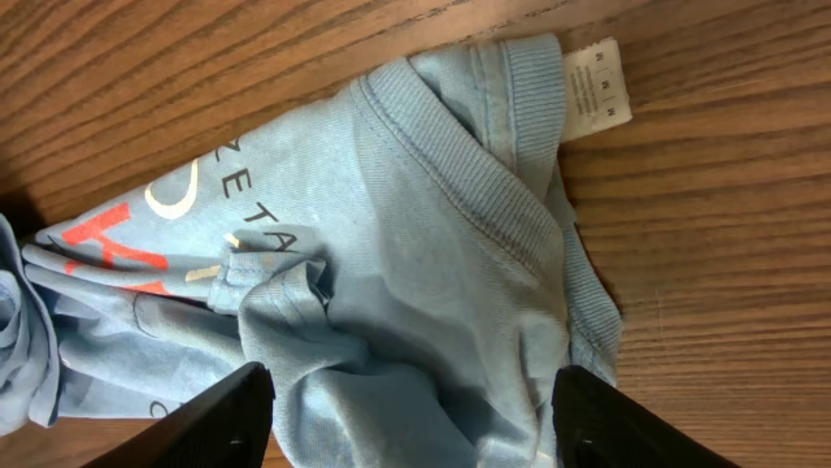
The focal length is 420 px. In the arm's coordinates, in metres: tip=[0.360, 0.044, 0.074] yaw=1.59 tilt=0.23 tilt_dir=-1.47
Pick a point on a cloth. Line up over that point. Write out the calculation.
Cloth: pixel (353, 254)
Going straight down, the gripper lands at: (446, 277)
Gap right in the picture: about -0.039 m
Gap up in the picture: about -0.006 m, after correcting for the viewing angle (in raw pixels, the point is above the landing spot)
Picture right, in the arm's axes = (cos(yaw), sin(yaw)) = (cos(1.59), sin(1.59)) = (-0.019, 1.000)
Picture up, in the arm's axes = (-sin(yaw), cos(yaw)) = (-1.000, -0.019)
Move = gap right * picture right + gap up * picture up = -0.039 * (-0.019, 1.000) + (-0.006) * (-1.000, -0.019) = (0.007, -0.039) m
Target = tip + move = (0.360, 0.044) + (0.007, -0.039) = (0.367, 0.005) m
Length of the move = sqrt(0.007^2 + (-0.039)^2) = 0.040 m
Lined up before moving (within 0.02 m)? 0.040 >= 0.02, so no
